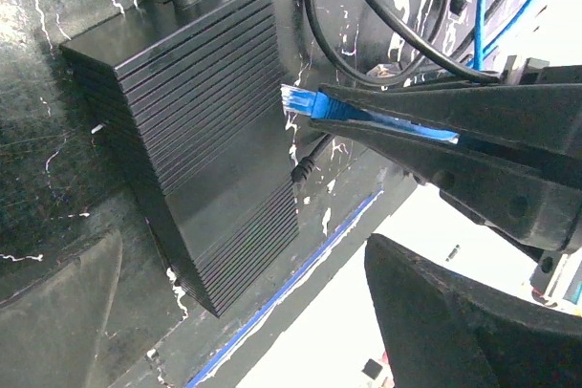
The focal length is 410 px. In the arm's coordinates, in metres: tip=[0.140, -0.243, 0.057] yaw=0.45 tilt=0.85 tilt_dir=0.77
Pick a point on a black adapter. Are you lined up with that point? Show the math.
Black adapter: pixel (178, 68)
Where the gripper would land if lowered straight down: (201, 214)
Error right in the image: about -0.004 m
Error up in the image: about 0.059 m
Image right, in the arm's axes = (cos(yaw), sin(yaw)) = (cos(0.45), sin(0.45)) = (0.900, 0.435)
Image up, in the arm's axes = (-sin(yaw), cos(yaw)) = (-0.435, 0.900)
Move = error right * image right + error up * image up = -0.004 * (0.900, 0.435) + 0.059 * (-0.435, 0.900) = (-0.029, 0.051) m
New position = tip + move = (0.140, -0.243) + (-0.029, 0.051) = (0.111, -0.192) m
Distance to move = sqrt((-0.029)^2 + 0.051^2) = 0.059 m
Lined up (within 0.02 m)? 0.059 >= 0.02, so no
